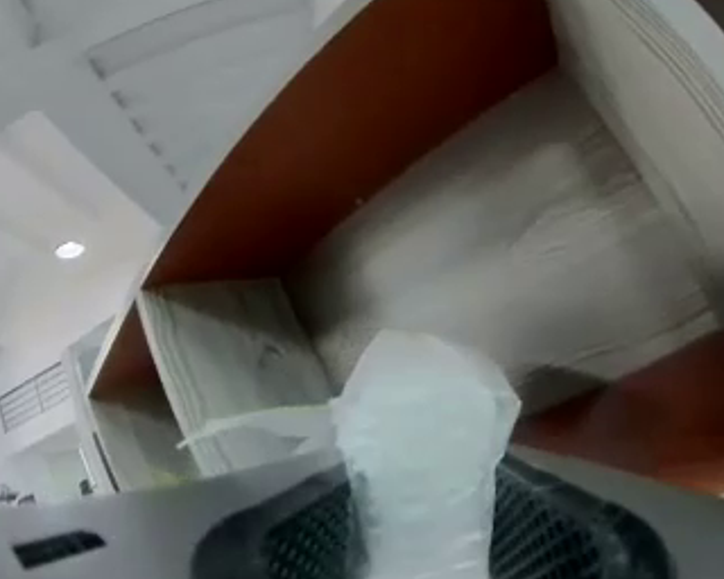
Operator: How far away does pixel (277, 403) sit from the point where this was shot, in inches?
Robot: 10.5
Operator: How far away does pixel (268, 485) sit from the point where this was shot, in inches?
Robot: 3.2
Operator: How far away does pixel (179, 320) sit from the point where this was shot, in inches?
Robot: 9.6
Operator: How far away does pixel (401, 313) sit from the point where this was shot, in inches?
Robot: 10.4
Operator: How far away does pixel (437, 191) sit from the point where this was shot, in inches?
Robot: 9.3
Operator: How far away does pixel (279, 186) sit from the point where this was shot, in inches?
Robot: 8.0
